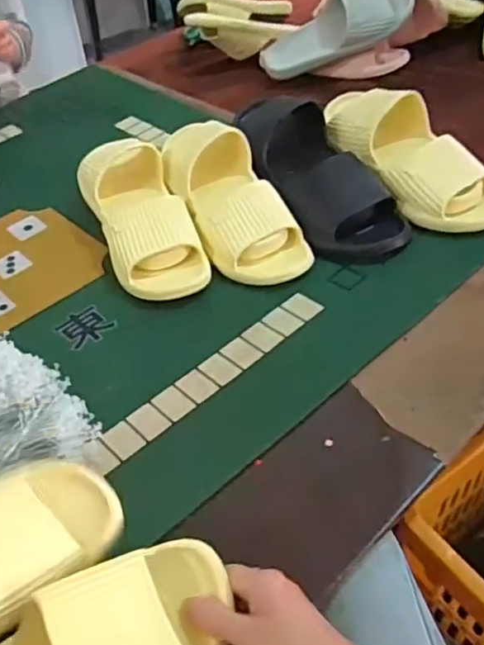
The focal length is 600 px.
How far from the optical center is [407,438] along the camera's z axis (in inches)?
21.53

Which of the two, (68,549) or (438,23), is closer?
(68,549)

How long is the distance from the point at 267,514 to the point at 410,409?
168mm

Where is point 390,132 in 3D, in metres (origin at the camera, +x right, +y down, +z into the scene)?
(0.182, -0.235, 0.783)

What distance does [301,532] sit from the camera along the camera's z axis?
19.27 inches

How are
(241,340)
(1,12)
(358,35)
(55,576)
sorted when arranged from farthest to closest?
1. (1,12)
2. (358,35)
3. (241,340)
4. (55,576)

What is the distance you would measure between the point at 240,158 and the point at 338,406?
0.355 metres

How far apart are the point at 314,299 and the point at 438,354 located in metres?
0.143

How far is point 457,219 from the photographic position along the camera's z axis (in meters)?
0.722

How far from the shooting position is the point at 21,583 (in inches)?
14.95

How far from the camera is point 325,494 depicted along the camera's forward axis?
0.507 metres

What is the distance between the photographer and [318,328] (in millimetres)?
640

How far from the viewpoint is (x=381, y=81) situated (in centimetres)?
106.9

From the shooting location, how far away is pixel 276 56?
113.4cm

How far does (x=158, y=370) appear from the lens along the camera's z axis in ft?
2.004

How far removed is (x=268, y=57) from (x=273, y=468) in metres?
0.878

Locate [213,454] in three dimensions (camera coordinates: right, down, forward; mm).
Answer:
(-27, 123, 546)

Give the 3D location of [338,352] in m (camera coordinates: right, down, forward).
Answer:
(0.096, 0.032, 0.615)

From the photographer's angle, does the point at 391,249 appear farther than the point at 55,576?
Yes

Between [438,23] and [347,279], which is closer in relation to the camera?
[347,279]

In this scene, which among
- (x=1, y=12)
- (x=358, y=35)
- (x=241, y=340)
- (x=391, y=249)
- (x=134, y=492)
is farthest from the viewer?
(x=1, y=12)

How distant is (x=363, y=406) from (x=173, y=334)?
0.217 meters

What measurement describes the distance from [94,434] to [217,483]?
121 mm
